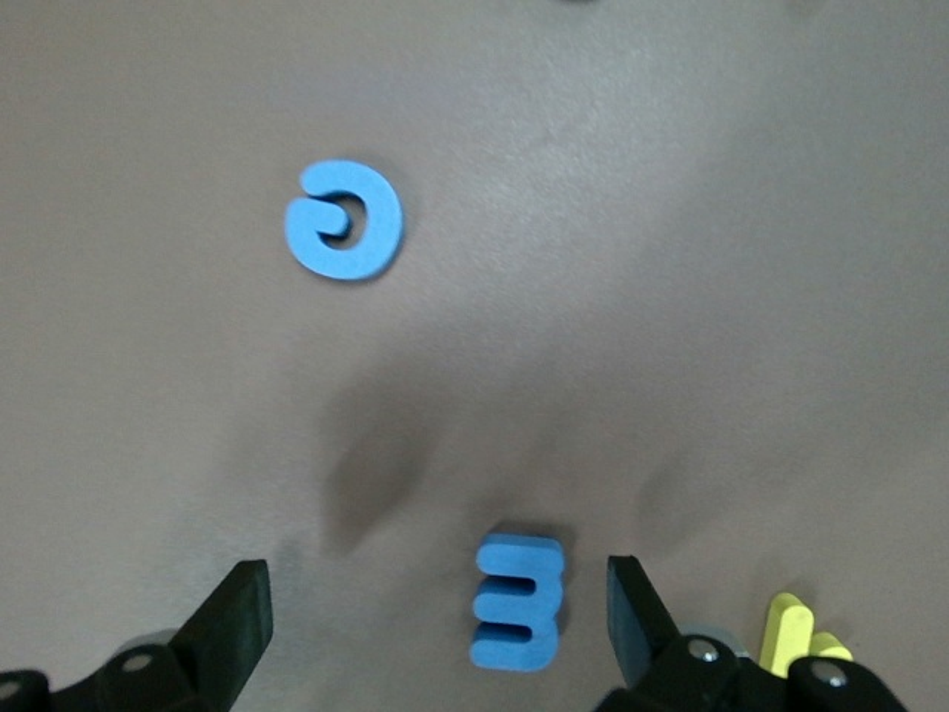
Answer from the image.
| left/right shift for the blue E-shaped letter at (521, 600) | 2.3 cm to the right |
